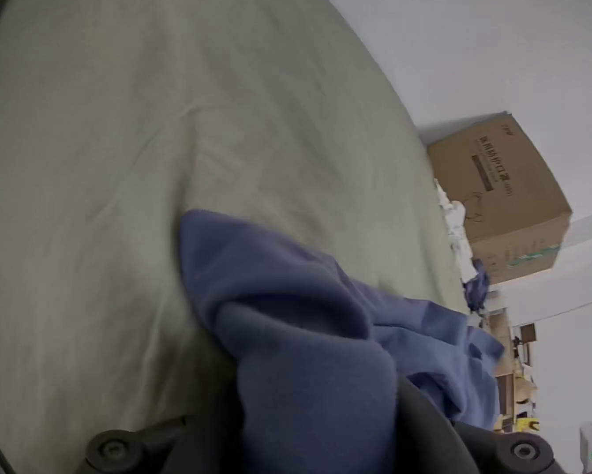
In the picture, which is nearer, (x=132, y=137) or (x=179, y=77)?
(x=132, y=137)

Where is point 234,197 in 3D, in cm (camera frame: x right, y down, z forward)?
(-2.7, -1.7, 10.7)

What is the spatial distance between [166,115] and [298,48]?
8.12 inches

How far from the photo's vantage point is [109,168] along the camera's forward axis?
2.49 inches

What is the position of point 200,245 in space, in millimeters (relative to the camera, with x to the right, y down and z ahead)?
(-33, 3, 84)

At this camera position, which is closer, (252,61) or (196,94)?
(196,94)

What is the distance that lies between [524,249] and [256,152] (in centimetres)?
111.5

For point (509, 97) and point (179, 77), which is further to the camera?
point (509, 97)

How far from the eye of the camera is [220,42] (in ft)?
0.407

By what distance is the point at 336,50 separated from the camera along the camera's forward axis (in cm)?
33.8

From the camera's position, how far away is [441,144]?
3.424ft

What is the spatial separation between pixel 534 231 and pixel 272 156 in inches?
39.39

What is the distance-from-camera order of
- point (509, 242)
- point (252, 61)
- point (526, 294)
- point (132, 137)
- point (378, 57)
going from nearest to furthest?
point (132, 137) < point (252, 61) < point (509, 242) < point (378, 57) < point (526, 294)

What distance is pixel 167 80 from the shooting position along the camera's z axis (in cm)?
9.0

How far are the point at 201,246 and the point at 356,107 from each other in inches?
12.26

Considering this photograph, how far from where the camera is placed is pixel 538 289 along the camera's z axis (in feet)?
4.912

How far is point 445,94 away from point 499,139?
0.322m

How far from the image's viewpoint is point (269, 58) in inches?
6.50

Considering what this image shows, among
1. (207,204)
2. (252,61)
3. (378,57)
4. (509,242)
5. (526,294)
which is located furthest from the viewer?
(526,294)

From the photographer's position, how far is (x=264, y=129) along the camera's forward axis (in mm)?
137

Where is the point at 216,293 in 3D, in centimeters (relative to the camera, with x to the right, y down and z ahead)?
(-2.8, 1.9, 8.2)

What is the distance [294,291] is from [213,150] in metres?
0.069

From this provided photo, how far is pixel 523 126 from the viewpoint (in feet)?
2.741
